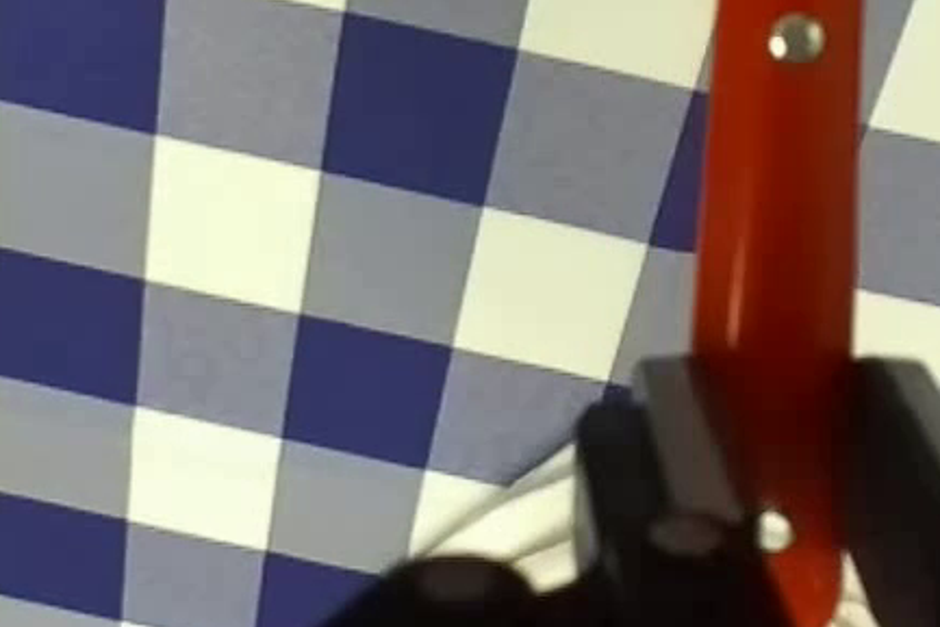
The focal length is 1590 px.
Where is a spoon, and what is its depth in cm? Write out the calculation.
Pixel: (786, 96)
Opposite edges: (711, 67), (860, 75)
Apparent size = √((860 - 711)² + (75 - 67)²) = 149 px
Actual size ≈ 1.5 cm
Depth = focal length · actual size / apparent size = 1590 · 1.5 / 149 = 16.0 cm
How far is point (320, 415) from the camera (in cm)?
43.0
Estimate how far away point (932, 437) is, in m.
0.149
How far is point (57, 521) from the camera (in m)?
0.466
